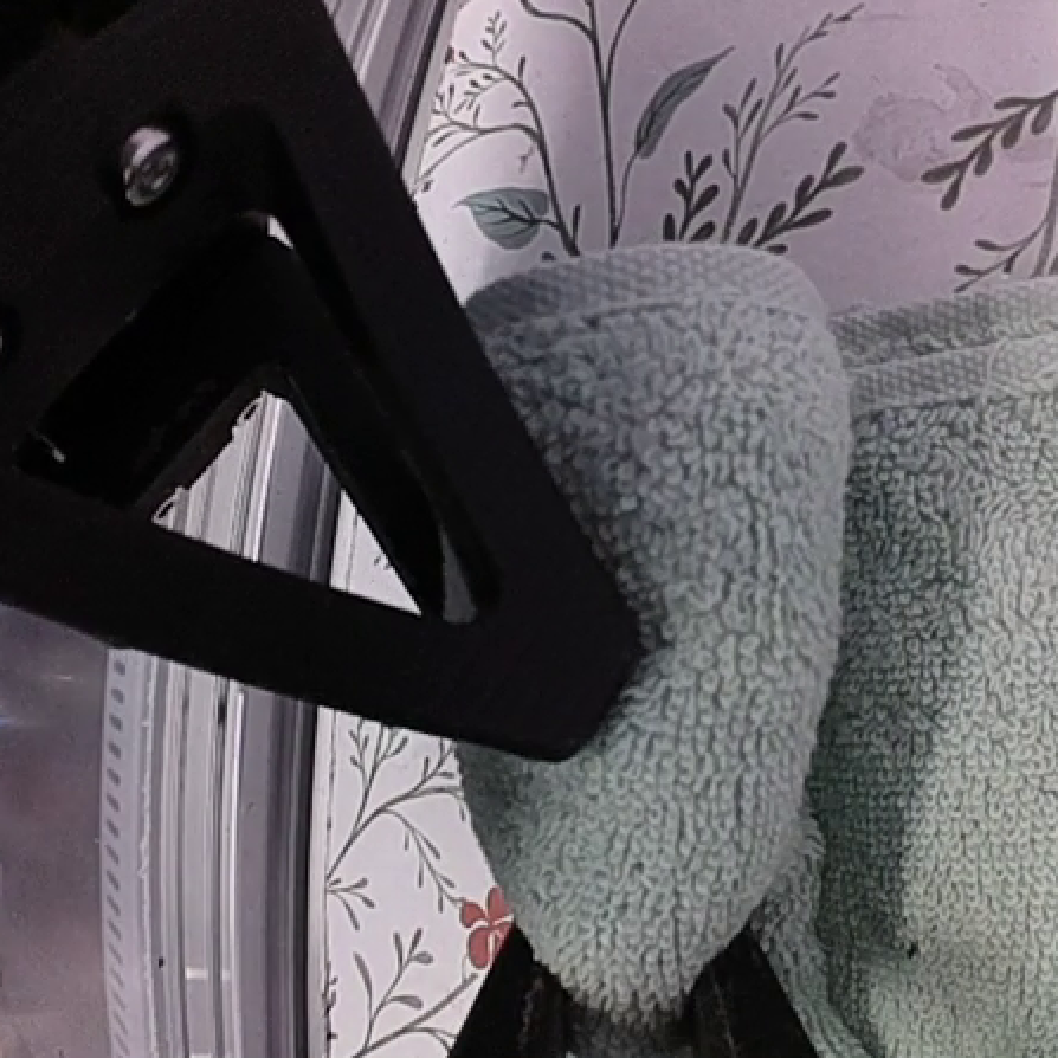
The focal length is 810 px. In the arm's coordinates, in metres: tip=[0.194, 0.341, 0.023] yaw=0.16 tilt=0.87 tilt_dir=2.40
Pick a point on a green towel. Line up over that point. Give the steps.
Green towel: at (1044, 547)
Spot straight below the gripper: (631, 932)
Error right in the image ≈ 0.050 m
Error up in the image ≈ 0.046 m
Image right, in the arm's axes = (cos(yaw), sin(yaw)) = (cos(0.16), sin(0.16)) = (0.987, 0.159)
Image up, in the arm's axes = (-sin(yaw), cos(yaw)) = (-0.159, 0.987)
Move = error right × image right + error up × image up = 0.050 × (0.987, 0.159) + 0.046 × (-0.159, 0.987) = (0.042, 0.053) m
Goal = tip + move = (0.194, 0.341) + (0.042, 0.053) = (0.236, 0.394) m
Length of the move = √(0.042² + 0.053²) = 0.068 m
Lined up before moving (within 0.02 m)? 0.068 ≥ 0.02, so no
